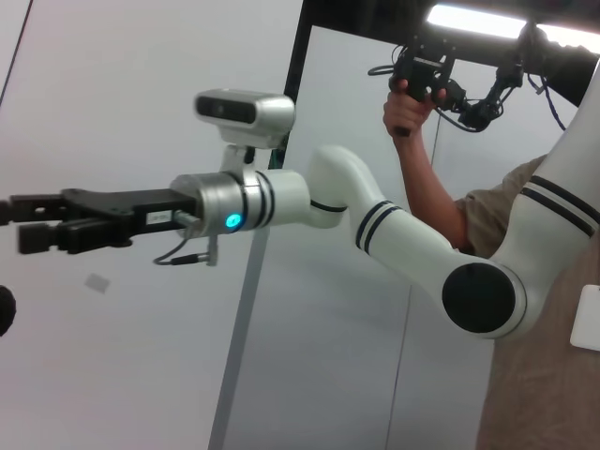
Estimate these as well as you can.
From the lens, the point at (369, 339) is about 135.6 centimetres away.
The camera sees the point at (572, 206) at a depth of 60.5 centimetres.
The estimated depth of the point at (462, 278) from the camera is 60.7 centimetres.
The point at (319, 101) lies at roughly 144.5 centimetres from the camera.
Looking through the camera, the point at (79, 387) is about 80.0 centimetres away.
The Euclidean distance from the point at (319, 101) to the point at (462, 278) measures 92.4 centimetres.
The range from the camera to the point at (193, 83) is 84.1 centimetres.
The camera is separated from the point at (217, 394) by 82.6 centimetres.
